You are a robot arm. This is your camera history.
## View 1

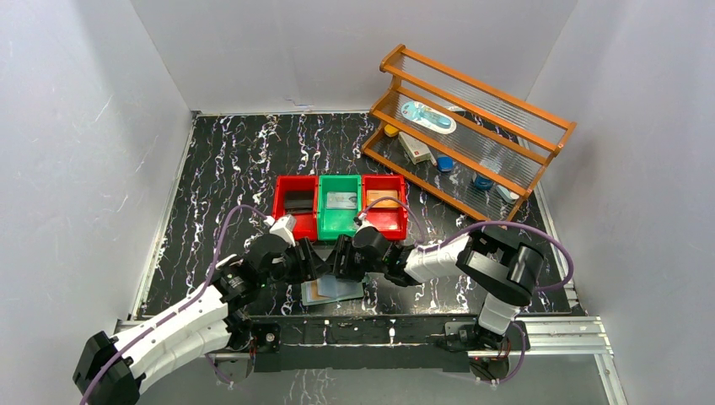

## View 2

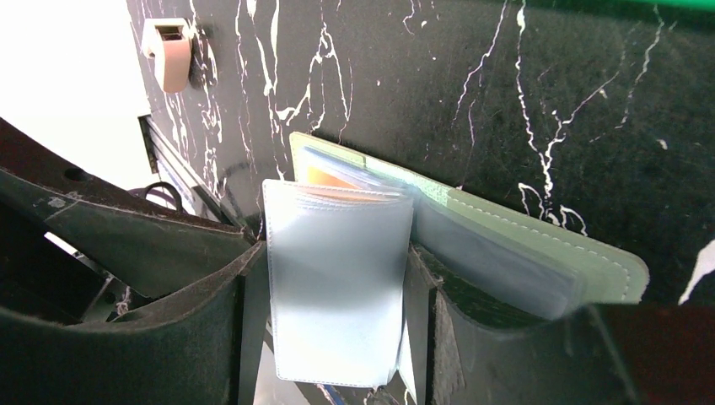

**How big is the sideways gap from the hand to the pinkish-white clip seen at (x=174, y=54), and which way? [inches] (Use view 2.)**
Left 5.3 inches.

